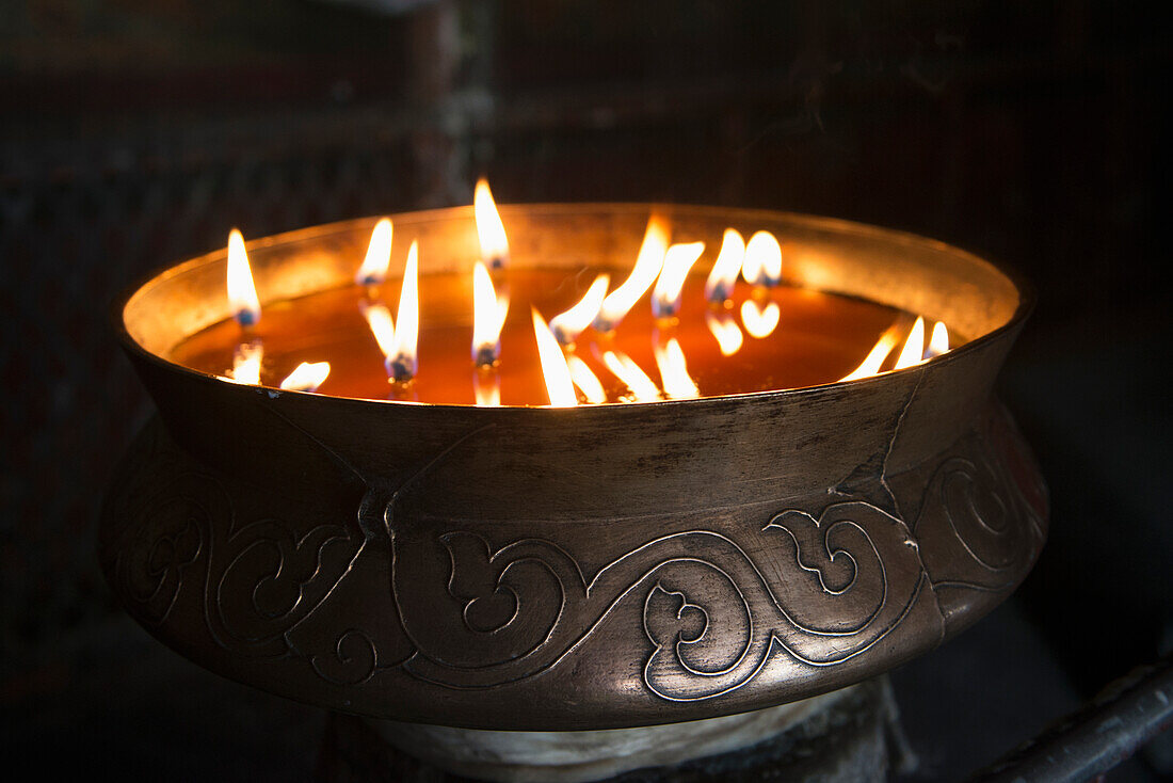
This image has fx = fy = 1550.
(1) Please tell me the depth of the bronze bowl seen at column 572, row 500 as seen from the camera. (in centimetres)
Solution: 60 centimetres.
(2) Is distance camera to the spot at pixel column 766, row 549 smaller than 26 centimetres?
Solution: Nope.
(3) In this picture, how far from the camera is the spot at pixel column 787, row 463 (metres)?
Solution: 0.61 metres.
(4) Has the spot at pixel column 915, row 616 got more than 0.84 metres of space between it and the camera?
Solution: Nope.
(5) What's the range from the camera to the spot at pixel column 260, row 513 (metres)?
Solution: 0.63 metres.
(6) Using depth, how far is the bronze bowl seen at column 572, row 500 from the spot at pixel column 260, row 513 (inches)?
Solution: 5 inches.
